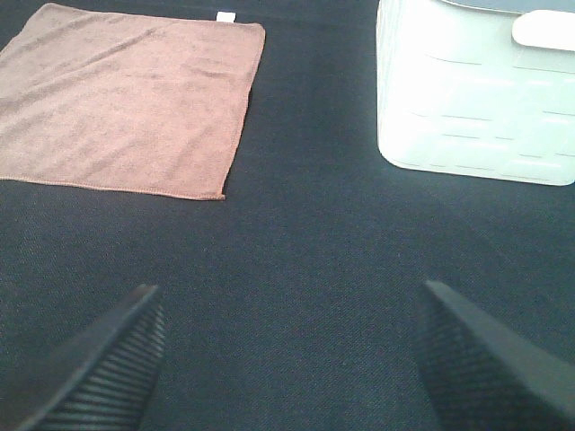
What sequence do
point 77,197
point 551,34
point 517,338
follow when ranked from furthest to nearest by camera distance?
point 77,197 → point 551,34 → point 517,338

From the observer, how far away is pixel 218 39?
544 millimetres

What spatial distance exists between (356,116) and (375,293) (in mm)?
204

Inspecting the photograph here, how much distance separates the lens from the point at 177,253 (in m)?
0.360

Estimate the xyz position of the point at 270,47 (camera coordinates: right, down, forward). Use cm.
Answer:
(-2.0, -18.5, 54.5)

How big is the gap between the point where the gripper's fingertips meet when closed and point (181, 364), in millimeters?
215

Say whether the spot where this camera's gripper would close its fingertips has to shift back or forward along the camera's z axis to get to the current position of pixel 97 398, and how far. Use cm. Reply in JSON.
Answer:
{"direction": "back", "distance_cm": 4.0}

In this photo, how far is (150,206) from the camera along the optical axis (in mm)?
388

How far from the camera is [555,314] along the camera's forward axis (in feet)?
1.110

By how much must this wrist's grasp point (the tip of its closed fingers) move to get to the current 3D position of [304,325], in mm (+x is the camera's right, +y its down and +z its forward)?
(12, 60, 206)

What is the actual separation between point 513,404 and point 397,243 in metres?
0.303

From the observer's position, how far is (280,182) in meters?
0.411

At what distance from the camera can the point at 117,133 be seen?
17.14 inches

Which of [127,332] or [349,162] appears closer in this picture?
[127,332]

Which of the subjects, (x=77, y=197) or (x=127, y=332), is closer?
(x=127, y=332)

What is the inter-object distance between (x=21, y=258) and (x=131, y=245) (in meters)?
0.082

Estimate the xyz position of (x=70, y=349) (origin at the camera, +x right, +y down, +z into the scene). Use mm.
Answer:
(-41, 28, 85)

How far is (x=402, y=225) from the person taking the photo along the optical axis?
0.385 meters

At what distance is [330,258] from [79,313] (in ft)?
0.625

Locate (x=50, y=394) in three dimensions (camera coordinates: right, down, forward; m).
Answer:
(-0.037, 0.030, 0.070)

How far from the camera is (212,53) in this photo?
0.525m

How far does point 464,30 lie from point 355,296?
0.660ft

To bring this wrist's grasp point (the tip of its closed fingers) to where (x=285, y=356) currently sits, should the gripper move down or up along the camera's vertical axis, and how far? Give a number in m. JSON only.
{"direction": "down", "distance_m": 0.077}

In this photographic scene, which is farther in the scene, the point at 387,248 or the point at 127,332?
the point at 387,248

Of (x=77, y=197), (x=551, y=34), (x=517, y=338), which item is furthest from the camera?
(x=77, y=197)

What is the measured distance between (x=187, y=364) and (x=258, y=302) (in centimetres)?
6.5

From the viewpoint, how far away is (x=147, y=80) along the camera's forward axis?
1.596ft
